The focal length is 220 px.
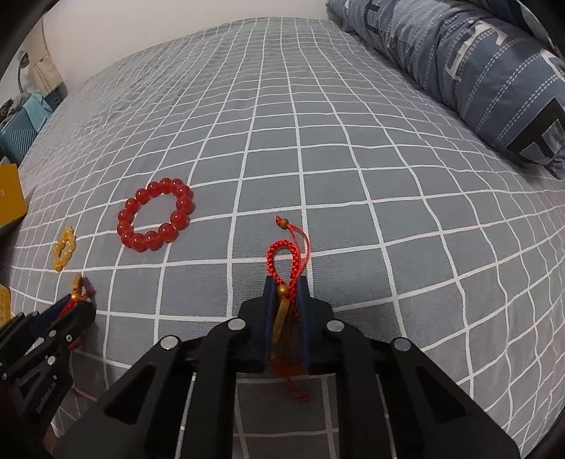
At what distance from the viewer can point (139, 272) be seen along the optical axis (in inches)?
5.04

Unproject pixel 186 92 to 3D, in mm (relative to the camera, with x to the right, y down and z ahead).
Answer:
(-190, -256, 315)

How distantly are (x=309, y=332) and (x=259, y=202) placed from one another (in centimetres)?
10.4

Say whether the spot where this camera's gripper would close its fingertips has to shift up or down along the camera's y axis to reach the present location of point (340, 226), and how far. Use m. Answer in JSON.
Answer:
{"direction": "up", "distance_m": 0.039}

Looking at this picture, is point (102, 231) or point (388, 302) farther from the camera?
point (102, 231)

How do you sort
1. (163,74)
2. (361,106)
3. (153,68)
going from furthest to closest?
(153,68) > (163,74) > (361,106)

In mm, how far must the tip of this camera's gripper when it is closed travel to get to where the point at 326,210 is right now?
60

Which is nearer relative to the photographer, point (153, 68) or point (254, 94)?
point (254, 94)

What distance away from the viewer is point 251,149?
19.4cm

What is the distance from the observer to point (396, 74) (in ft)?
1.17

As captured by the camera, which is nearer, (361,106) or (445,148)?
(445,148)

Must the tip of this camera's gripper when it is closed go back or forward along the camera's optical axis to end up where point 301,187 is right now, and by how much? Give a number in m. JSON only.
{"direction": "forward", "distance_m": 0.034}

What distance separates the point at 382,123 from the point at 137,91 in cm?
56.8

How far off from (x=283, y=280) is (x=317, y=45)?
2.065 feet

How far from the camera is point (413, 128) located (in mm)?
217

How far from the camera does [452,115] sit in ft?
0.88

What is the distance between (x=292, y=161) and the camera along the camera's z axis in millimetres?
181

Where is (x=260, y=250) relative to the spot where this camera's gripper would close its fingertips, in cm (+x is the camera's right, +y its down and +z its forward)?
(-1.9, -2.3, 0.6)

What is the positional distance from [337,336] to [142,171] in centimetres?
23.6

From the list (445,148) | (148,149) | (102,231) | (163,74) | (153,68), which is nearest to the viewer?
(102,231)

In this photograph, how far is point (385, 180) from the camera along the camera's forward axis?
16.3 cm

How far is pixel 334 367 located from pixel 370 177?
14.7cm

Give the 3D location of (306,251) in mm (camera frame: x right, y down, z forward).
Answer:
(11, 13, 133)

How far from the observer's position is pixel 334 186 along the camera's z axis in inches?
6.38

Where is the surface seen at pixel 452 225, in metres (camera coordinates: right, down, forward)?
(0.126, -0.004, 0.133)

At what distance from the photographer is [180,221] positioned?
5.74 inches

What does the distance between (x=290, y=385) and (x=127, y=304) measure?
11.9cm
